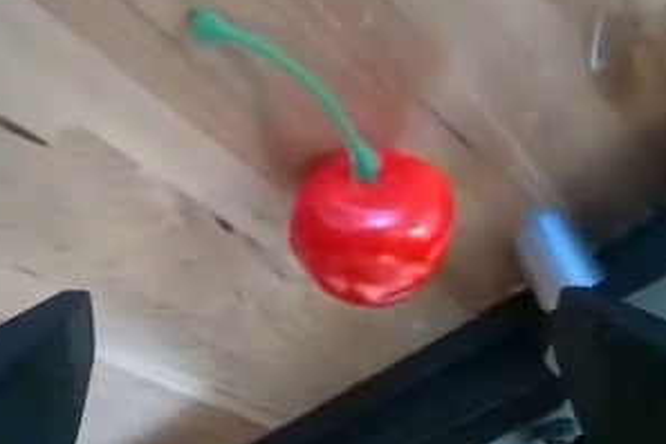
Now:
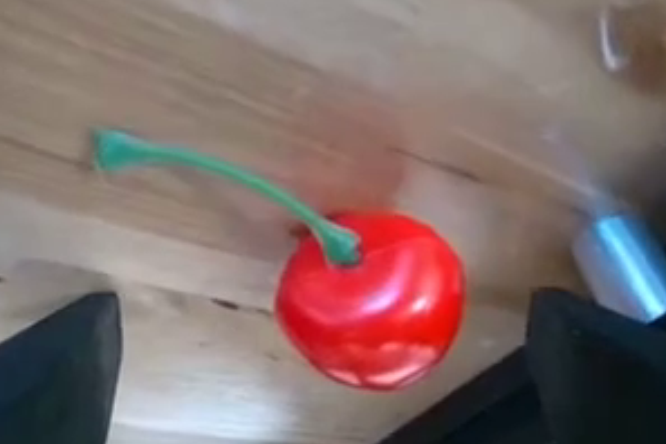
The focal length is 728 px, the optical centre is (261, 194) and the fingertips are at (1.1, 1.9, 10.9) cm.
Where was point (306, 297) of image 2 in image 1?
[325, 204]
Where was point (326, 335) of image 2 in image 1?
[334, 241]
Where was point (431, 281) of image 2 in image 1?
[432, 209]
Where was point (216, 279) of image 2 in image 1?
[229, 193]
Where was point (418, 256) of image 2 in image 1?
[425, 185]
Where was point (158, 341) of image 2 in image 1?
[150, 254]
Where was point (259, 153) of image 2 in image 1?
[316, 65]
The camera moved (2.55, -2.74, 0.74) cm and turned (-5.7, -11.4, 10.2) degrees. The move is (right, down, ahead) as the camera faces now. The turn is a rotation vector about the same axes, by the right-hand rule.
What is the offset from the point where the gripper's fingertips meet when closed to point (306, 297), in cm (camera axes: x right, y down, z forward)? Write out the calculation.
In image 1: (325, 204)
Lens distortion: small
Without the rotation = (325, 204) rotated by (5.7, 11.4, -10.2) degrees = (470, 105)
Parallax in y = 105 - 297 = -192 px
Pixels from centre = 105 - 194 = -89 px
Depth = (focal length * move down - pixels from centre * move ahead) / parallax = (728 * (-2.74) - (-89) * 0.74) / (-192) = (-1994.72 - (-65.86)) / (-192) = -1928.86 / (-192) = 10.0 cm
Right of the camera = (x - centre x) * depth / focal length = (306 - 261) * 10.0 / 728 = 0.6 cm
Down from the camera = (y - centre y) * depth / focal length = (297 - 194) * 10.0 / 728 = 1.4 cm
From the fingertips = (right, down, depth) - fingertips = (0.6, 1.4, 10.0) - (1.1, 1.9, 10.9) = (-0.5, -0.5, -0.9) cm
Is that point where the fingertips would close? yes
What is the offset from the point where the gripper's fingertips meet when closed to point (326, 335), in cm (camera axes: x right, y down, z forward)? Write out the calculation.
In image 1: (334, 241)
Lens distortion: small
Without the rotation = (334, 241) rotated by (5.7, 11.4, -10.2) degrees = (486, 142)
Parallax in y = 142 - 335 = -193 px
Pixels from centre = 142 - 194 = -52 px
Depth = (focal length * move down - pixels from centre * move ahead) / parallax = (728 * (-2.74) - (-52) * 0.74) / (-193) = (-1994.72 - (-38.48)) / (-193) = -1956.24 / (-193) = 10.1 cm
Right of the camera = (x - centre x) * depth / focal length = (326 - 261) * 10.1 / 728 = 0.9 cm
Down from the camera = (y - centre y) * depth / focal length = (335 - 194) * 10.1 / 728 = 2.0 cm
From the fingertips = (right, down, depth) - fingertips = (0.9, 2.0, 10.1) - (1.1, 1.9, 10.9) = (-0.2, 0.1, -0.8) cm
Is that point where the fingertips would close? yes
